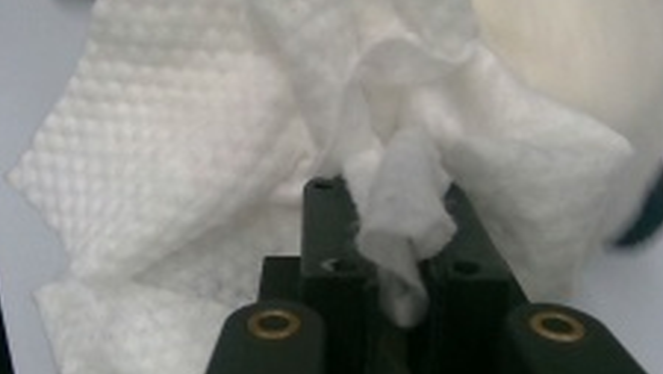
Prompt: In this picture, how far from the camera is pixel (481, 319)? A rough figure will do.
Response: Close to 3in.

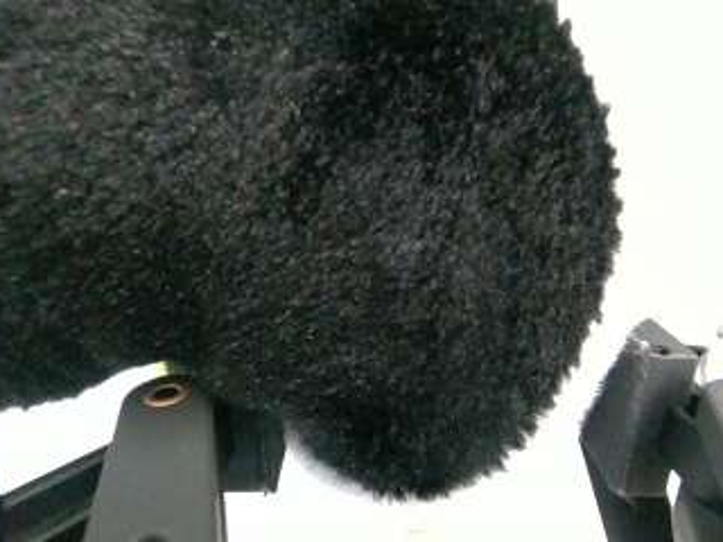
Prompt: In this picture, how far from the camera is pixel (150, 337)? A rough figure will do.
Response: Close to 3in.

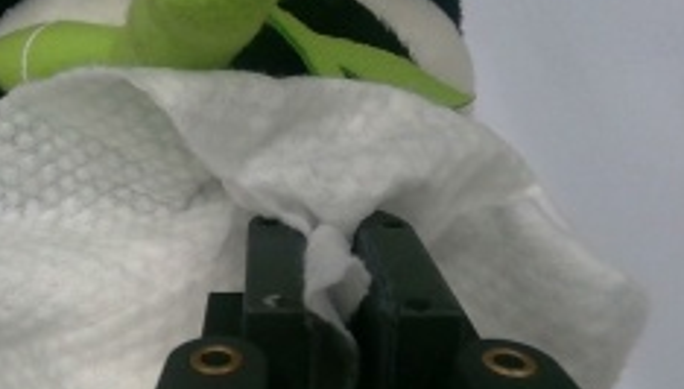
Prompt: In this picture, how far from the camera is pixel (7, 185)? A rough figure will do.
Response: Close to 3in.

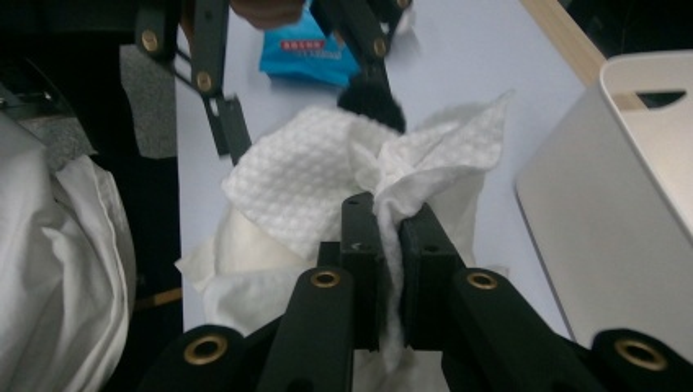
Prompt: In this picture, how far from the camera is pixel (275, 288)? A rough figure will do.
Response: Close to 4in.

